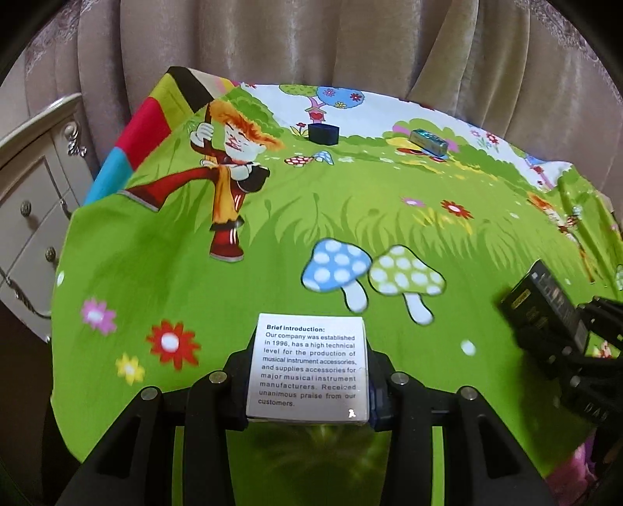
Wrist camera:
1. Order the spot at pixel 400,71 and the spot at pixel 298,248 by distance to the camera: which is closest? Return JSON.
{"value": "spot at pixel 298,248"}
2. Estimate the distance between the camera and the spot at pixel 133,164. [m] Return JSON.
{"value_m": 0.152}
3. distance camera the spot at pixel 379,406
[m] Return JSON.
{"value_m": 0.068}
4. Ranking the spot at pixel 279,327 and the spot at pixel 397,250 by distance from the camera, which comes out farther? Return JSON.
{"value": "spot at pixel 397,250"}
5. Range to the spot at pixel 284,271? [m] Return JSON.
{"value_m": 0.160}
